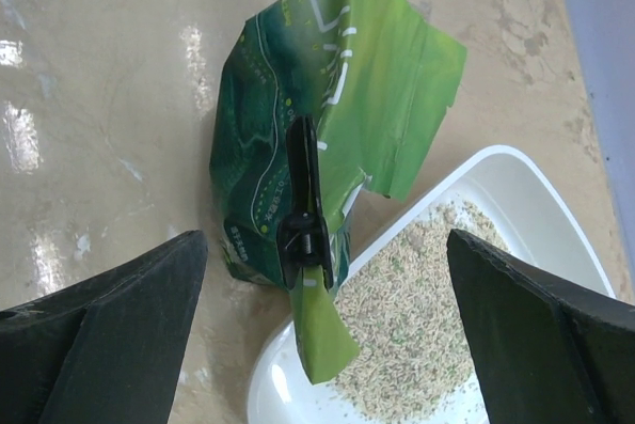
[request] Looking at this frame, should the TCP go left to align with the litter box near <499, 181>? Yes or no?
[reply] No
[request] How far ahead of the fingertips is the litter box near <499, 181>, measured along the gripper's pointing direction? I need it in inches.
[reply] 8.2
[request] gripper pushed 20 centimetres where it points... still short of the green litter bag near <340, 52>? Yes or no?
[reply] No
